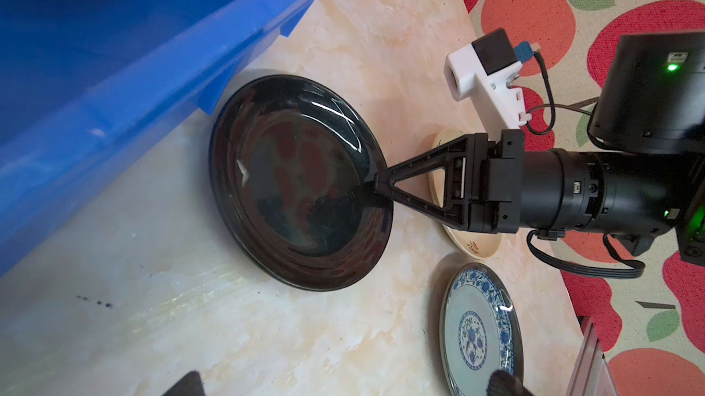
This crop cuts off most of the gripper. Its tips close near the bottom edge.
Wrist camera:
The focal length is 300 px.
- Which way is the black plate at (296,156) from the gripper, left or right?
= left
- From where the fingers are now, what move reaches the plastic bin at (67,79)? Give all three directions. In cm, please. Just the number. Count left and up and forward as positive.
= [13.8, 7.9, 10.0]
- What is the remaining forward travel for the fingers to reach the black plate at (296,156)? In cm, please. Just the number.
= 15.6
